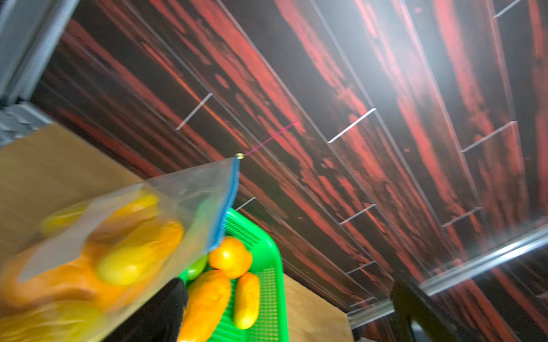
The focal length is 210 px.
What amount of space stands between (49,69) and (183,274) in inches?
14.87

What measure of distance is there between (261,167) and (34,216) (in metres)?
0.36

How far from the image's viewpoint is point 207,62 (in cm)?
35.2

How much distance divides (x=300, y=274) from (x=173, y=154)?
538 millimetres

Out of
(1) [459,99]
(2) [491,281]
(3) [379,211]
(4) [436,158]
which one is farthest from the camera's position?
(2) [491,281]

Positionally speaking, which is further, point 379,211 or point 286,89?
point 379,211

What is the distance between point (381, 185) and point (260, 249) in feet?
1.12

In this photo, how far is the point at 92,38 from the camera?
336mm

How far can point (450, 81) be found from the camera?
379 millimetres

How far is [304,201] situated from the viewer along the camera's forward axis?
533mm

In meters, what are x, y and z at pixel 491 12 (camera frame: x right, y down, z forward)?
(0.351, -0.241, 0.319)

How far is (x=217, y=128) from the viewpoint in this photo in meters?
0.42

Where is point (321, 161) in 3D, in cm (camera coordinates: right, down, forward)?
(10.6, -2.1, 46.5)

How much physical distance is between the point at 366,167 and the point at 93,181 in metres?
0.56

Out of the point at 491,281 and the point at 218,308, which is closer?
the point at 218,308

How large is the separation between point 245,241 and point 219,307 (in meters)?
0.18

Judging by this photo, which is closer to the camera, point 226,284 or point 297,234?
point 226,284

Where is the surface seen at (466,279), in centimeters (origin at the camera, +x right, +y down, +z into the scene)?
(67.3, 35.4, 71.2)

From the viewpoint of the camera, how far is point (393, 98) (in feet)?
1.30

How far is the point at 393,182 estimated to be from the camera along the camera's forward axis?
1.680 ft

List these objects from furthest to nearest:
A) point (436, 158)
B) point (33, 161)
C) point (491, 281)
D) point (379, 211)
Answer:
point (491, 281)
point (379, 211)
point (436, 158)
point (33, 161)

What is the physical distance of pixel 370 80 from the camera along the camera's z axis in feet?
1.23

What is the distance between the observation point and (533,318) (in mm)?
570
